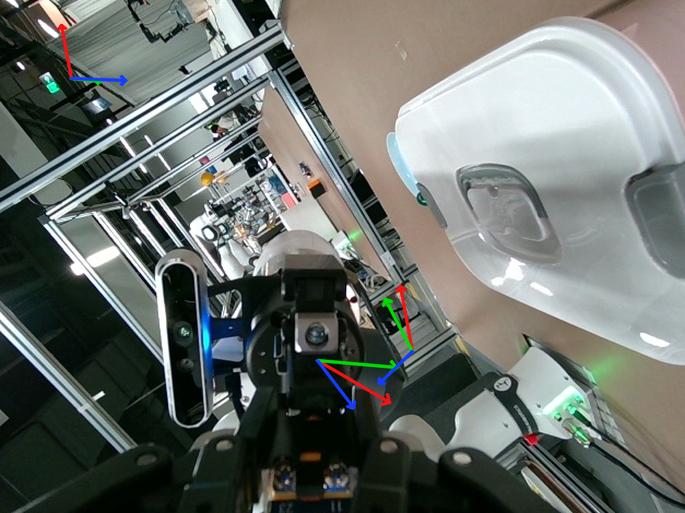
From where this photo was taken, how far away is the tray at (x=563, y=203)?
0.274 m
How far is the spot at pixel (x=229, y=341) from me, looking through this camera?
0.289 m
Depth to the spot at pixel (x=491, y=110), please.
0.288 m
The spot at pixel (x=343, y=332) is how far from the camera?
0.166 m
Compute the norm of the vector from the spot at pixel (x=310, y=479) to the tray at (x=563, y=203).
0.238 m
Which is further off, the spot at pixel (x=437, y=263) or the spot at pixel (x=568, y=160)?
the spot at pixel (x=437, y=263)
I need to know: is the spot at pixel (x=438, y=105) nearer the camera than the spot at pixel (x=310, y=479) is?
nope
